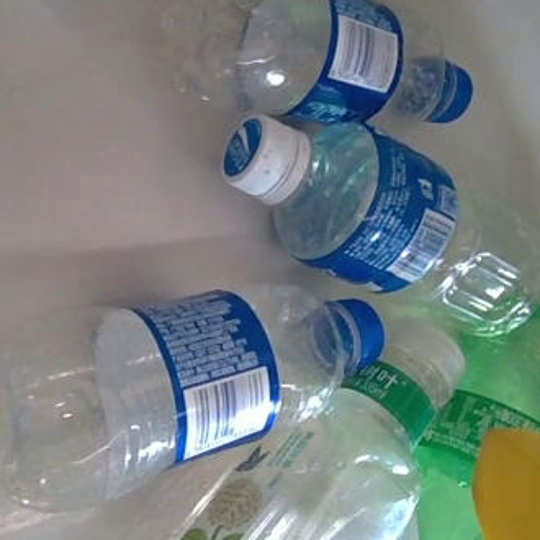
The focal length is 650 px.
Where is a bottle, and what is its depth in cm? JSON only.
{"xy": [369, 213], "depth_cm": 24.1}
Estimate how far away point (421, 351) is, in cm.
27.6
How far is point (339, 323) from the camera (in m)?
0.263
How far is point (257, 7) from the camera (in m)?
0.227
